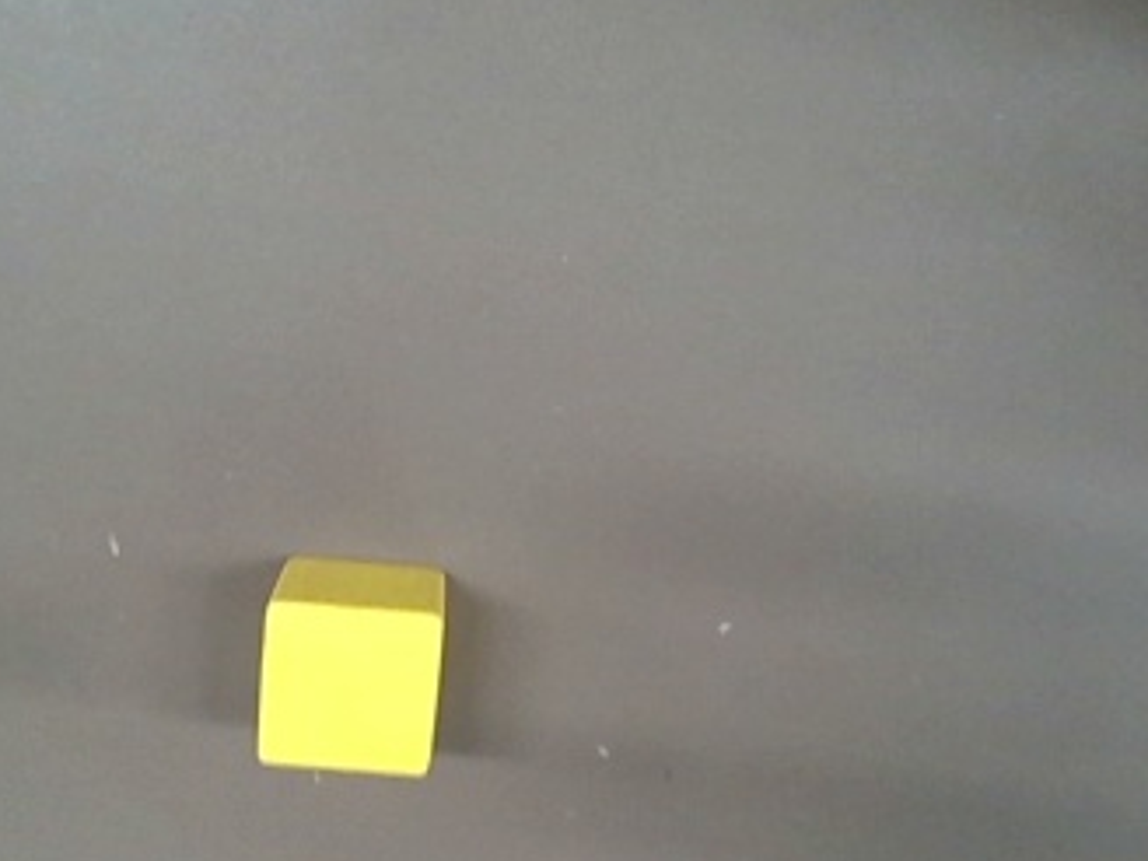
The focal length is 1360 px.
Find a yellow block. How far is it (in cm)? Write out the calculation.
Location: (351, 628)
Edges: (342, 768), (360, 562)
Size in pixels = sqrt((360 - 342)^2 + (768 - 562)^2) = 207 px
True size: about 6.3 cm
Distance from the camera = focal length * true size / size in pixels = 1360 * 6.3 / 207 = 41.4 cm
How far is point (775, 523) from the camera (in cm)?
41.5
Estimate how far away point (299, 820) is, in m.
0.449
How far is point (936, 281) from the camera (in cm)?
39.4
